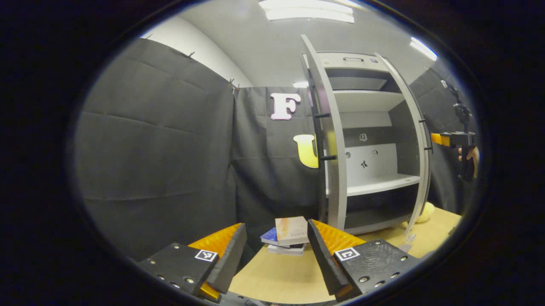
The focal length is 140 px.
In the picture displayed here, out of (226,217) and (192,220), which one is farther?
(226,217)

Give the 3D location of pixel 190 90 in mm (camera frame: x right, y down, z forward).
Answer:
(-581, -510, 720)

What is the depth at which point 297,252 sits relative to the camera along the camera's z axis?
490 mm

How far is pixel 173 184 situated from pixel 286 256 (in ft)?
2.38

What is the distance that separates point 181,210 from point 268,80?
134.49 inches

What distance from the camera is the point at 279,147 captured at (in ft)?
3.35

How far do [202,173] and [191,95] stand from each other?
61.6cm

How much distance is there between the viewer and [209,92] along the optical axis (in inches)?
35.46

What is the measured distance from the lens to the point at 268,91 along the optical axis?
1.18 m

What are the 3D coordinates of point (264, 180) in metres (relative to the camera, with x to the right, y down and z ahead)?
(-0.064, 0.221, 0.996)

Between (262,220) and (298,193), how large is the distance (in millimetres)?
391

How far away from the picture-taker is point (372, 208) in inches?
21.45

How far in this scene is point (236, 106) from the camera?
3.743 feet

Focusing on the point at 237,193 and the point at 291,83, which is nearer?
the point at 237,193

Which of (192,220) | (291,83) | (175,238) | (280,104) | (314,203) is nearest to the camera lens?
(175,238)

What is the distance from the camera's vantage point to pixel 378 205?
1.893ft

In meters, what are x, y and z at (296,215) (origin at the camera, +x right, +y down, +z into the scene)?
(0.176, 0.528, 0.942)

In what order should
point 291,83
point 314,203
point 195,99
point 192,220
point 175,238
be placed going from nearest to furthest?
point 175,238
point 192,220
point 195,99
point 314,203
point 291,83

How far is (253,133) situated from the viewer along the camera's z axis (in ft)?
3.50

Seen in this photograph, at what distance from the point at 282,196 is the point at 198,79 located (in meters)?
1.22

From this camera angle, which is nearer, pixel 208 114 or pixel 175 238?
pixel 175 238

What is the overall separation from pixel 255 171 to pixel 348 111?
2.614 ft

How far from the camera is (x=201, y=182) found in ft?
2.45
